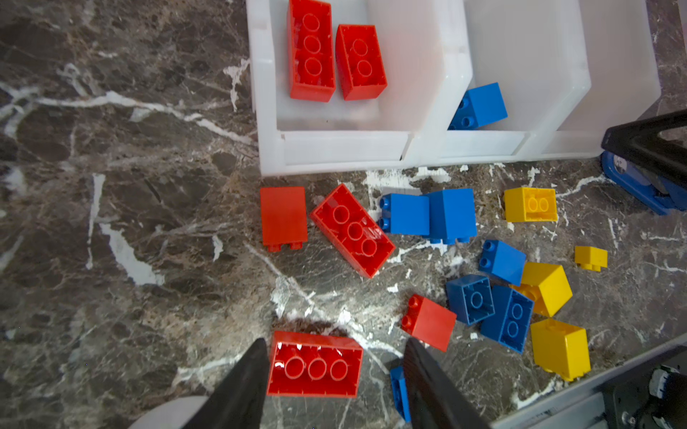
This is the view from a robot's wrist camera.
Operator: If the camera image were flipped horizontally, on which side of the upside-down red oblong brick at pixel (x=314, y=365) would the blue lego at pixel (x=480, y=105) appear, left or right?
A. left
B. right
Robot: A
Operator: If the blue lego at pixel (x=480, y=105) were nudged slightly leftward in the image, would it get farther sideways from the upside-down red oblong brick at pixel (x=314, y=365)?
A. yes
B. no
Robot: B
